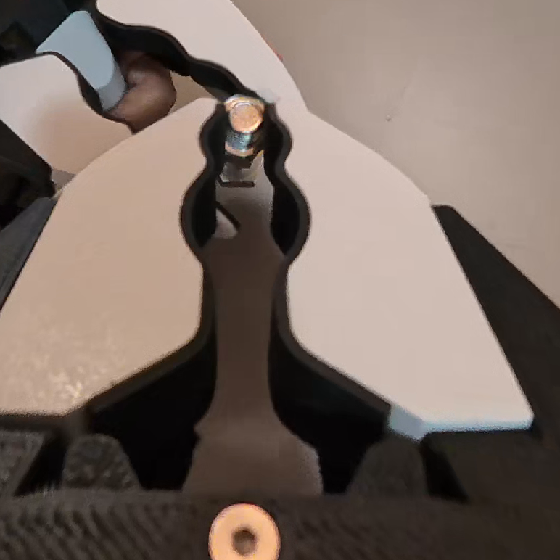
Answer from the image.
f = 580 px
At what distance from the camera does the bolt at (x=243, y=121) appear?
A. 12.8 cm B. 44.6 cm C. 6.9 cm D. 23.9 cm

A

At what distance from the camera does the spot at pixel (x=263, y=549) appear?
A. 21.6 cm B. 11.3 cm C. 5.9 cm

C

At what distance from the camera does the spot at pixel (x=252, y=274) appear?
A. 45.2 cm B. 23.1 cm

B

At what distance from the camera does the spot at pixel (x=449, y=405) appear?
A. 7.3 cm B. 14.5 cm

A

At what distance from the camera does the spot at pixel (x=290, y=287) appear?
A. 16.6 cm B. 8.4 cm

B

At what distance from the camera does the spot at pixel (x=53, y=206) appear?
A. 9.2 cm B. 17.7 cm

A

